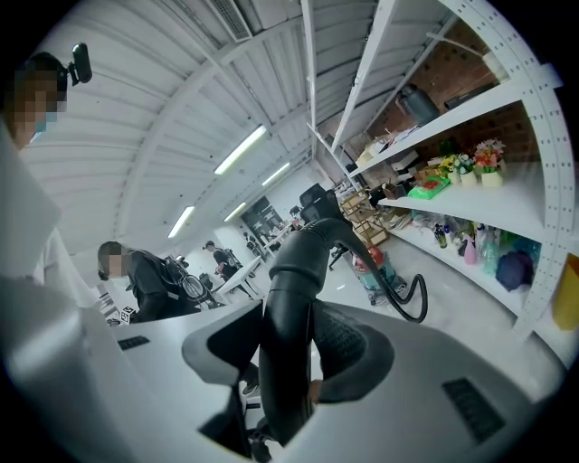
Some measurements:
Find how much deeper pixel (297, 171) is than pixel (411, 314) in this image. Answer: Looks like 4.1 m.
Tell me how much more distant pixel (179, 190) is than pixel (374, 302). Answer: 1.3 m, approximately.
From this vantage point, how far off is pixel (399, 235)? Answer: Roughly 1.3 m from the viewpoint.
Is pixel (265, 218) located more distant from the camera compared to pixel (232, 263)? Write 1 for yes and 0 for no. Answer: 1
